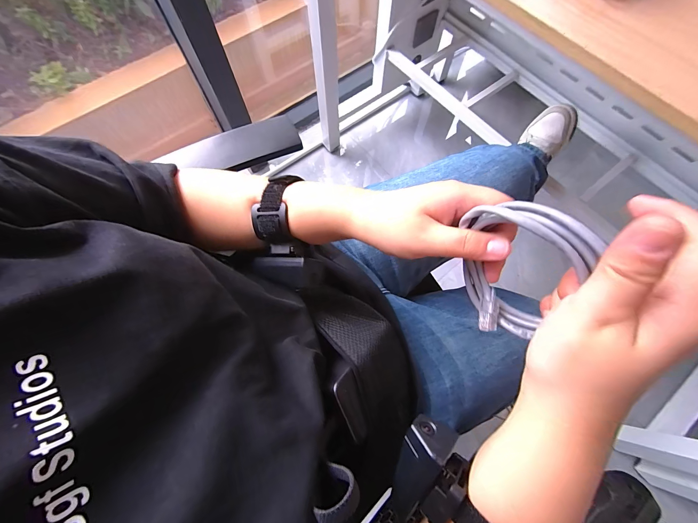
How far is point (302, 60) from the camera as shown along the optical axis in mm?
1261

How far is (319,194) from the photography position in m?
0.257

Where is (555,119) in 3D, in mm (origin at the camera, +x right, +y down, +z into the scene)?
(480, -331, 691)

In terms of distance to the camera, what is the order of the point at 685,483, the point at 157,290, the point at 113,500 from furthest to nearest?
1. the point at 685,483
2. the point at 157,290
3. the point at 113,500

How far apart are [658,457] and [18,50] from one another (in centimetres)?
226.4

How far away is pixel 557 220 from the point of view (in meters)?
0.166

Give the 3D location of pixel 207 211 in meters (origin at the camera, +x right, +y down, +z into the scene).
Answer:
(-0.132, -0.047, 0.277)

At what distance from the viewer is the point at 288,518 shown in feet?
0.474

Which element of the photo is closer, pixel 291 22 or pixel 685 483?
pixel 685 483

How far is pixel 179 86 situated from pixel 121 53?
10.17 inches

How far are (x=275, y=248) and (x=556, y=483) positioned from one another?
26.3 cm

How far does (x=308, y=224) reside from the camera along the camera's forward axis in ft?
0.848

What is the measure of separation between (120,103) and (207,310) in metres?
1.201

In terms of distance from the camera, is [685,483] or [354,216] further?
[685,483]

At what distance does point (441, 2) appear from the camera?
93.8cm

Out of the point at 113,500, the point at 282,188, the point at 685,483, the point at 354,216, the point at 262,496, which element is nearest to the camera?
the point at 113,500

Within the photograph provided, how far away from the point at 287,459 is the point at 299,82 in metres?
1.543

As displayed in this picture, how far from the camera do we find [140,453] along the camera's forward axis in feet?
0.459

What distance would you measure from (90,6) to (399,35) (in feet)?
3.202

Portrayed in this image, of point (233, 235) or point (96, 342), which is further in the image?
point (233, 235)

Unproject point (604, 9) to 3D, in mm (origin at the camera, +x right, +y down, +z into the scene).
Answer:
(302, -297, 351)

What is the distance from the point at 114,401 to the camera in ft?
0.448

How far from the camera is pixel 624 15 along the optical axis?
352 mm
